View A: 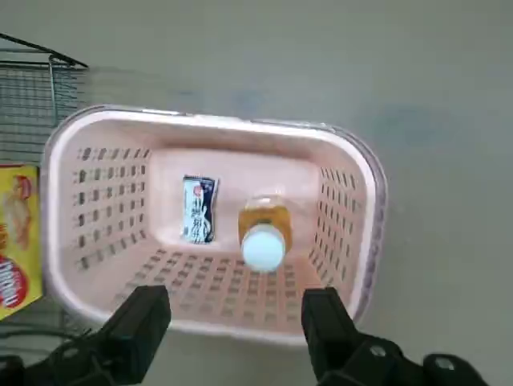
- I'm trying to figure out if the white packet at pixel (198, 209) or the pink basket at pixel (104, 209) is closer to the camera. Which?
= pink basket
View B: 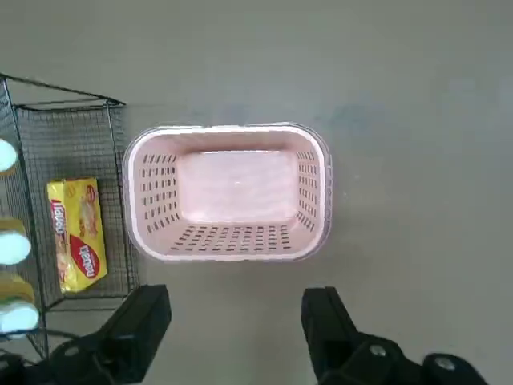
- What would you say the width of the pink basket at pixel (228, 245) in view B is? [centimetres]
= 19.9
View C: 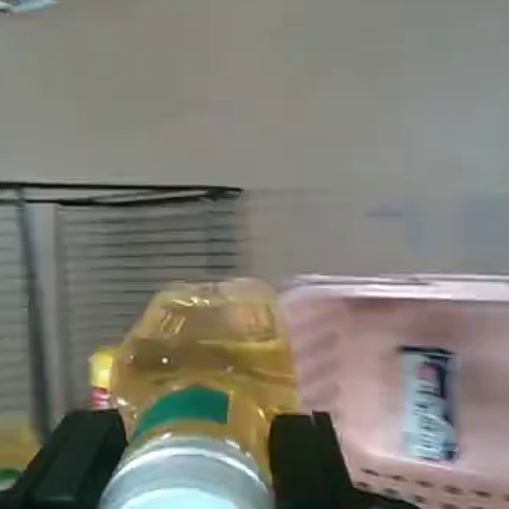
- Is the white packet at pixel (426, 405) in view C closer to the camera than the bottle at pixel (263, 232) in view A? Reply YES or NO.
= NO
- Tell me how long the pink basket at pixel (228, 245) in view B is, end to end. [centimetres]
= 30.1
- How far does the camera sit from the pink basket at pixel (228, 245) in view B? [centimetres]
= 50.8
